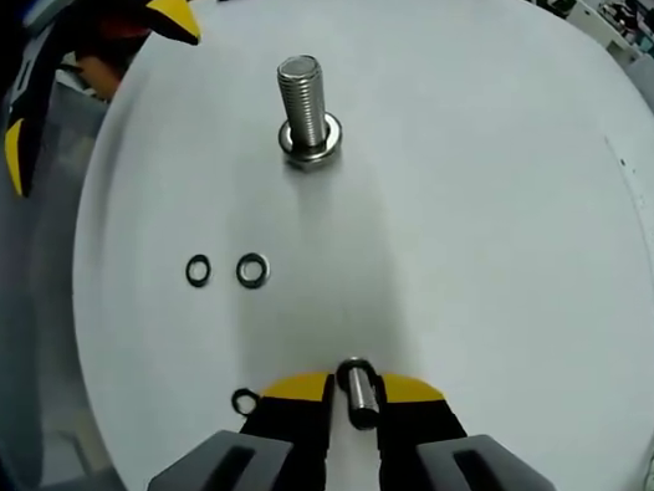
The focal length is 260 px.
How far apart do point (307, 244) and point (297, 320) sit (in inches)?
1.57

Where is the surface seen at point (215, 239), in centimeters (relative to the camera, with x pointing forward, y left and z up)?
(14.4, 6.5, 0.4)

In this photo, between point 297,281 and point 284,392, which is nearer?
point 284,392

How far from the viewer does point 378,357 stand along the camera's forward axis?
123mm

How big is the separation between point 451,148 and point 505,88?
0.369 ft

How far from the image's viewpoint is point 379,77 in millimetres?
169

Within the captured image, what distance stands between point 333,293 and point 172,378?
0.113 meters

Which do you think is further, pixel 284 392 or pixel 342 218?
pixel 342 218

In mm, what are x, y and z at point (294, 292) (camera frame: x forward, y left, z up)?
(134, 17, -24)

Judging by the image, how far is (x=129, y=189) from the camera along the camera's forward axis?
0.160m

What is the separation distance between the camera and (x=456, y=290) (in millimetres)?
129

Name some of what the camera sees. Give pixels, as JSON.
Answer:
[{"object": "small bolt", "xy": [359, 392]}]

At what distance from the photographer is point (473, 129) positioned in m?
0.154

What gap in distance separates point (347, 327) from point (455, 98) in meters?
0.181

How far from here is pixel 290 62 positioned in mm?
92

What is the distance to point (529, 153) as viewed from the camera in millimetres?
148

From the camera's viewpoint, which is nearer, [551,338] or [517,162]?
[551,338]

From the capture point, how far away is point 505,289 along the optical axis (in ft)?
0.416
